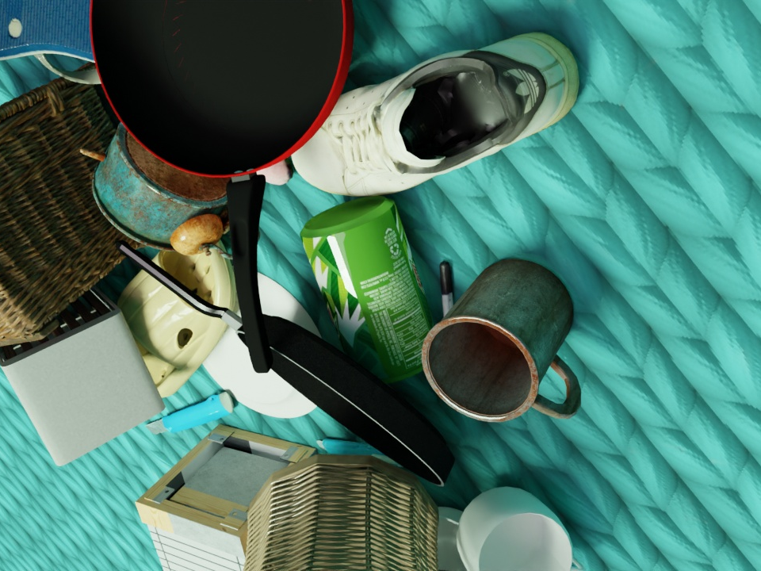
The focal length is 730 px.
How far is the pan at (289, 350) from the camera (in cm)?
64.6
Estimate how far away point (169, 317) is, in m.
0.729
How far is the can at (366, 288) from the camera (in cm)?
61.9
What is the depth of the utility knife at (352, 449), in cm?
77.4
